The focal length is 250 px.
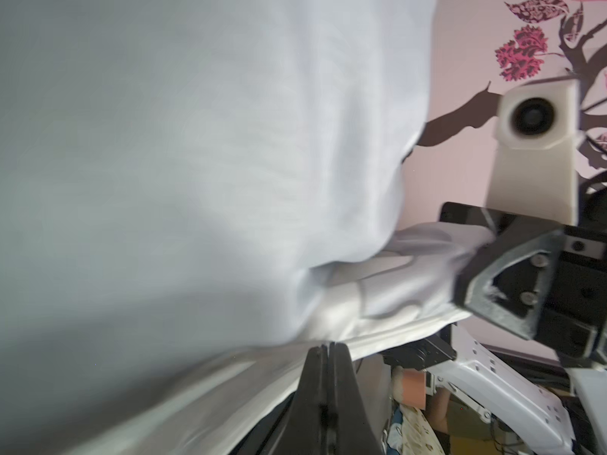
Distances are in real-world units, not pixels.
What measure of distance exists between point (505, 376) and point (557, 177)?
331 mm

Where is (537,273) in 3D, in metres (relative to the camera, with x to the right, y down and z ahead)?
(0.132, 0.024, 0.135)

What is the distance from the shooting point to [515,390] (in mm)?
336

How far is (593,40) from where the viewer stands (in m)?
0.424

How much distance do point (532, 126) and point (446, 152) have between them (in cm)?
51.1

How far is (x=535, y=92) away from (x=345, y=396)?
0.178 meters

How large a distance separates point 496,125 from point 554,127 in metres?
0.028

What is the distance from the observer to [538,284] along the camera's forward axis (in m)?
0.135

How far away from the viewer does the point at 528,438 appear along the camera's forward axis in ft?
1.103

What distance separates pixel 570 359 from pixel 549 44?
613mm

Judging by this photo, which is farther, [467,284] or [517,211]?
[517,211]

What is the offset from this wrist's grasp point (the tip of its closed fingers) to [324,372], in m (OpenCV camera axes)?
(0.000, -0.006, -0.015)

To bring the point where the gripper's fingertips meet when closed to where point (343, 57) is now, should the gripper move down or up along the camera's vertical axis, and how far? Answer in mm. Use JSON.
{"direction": "up", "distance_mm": 82}

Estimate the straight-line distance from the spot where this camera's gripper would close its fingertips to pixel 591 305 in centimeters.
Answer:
16.1

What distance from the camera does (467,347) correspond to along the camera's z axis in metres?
0.351

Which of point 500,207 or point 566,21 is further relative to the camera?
point 566,21

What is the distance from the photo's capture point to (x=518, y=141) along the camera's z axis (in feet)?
0.478

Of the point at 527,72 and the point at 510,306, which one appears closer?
the point at 510,306

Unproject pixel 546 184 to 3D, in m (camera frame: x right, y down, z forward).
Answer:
(0.152, -0.026, 0.148)

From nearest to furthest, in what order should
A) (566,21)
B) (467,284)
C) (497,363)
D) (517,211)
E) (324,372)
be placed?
(324,372), (467,284), (517,211), (497,363), (566,21)

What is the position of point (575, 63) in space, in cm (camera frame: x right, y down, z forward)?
(52.1, -29.3, 44.2)

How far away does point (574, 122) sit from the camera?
0.418 ft

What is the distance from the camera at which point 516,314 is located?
0.135 m

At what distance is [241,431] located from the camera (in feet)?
0.325

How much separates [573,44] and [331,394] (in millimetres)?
725

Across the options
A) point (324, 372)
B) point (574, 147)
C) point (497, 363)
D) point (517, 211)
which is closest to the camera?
point (324, 372)
